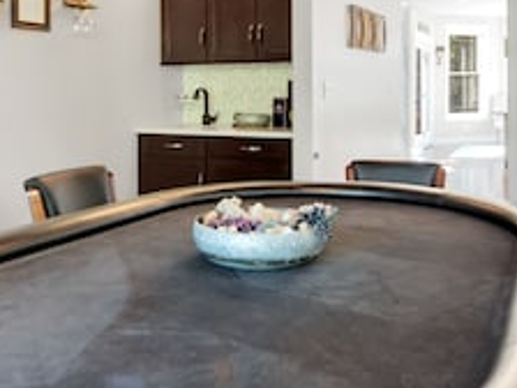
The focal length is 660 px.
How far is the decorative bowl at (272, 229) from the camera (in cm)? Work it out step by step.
Endpoints: (191, 227), (331, 236)
Real span ≈ 29.9 cm
Span in pixels = √((331 − 191)² + (236 − 227)²) = 140 px
Depth = focal length × real span ÷ span in pixels = 660 × 29.9 ÷ 140 = 141.0 cm
